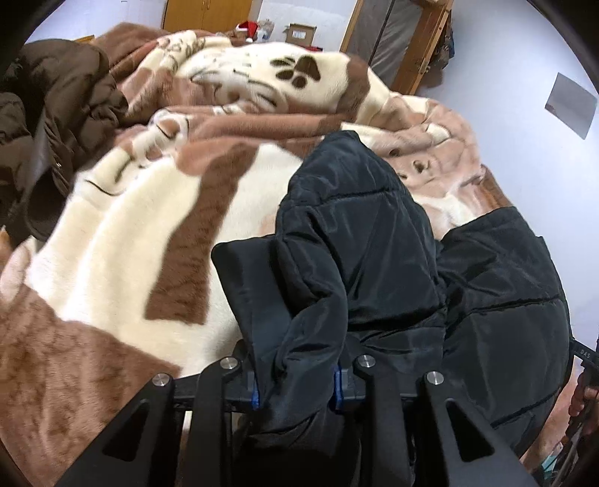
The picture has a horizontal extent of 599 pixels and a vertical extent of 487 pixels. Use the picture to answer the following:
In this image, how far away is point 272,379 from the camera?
82mm

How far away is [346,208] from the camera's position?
0.393 ft

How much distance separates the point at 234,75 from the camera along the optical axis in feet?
1.25

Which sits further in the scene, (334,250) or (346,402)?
(334,250)

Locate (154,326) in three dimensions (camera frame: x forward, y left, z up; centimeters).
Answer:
(18.5, 13.6, -6.6)

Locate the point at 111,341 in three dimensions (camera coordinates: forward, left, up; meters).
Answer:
(0.158, 0.179, -0.080)

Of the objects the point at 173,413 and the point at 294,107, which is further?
the point at 294,107

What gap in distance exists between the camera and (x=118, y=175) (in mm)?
260

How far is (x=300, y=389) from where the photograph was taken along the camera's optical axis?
0.08m

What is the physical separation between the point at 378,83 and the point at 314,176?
57.1 centimetres

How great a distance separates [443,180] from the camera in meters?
0.46

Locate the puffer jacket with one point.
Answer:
(374, 244)

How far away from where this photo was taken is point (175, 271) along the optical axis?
8.86 inches

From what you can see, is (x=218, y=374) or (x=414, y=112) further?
(x=414, y=112)

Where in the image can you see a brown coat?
(56,124)

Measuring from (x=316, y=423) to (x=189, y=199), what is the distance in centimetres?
29.8

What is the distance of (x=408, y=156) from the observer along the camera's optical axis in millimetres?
489

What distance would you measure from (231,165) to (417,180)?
41.0cm

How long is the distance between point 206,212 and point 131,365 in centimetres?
20.3
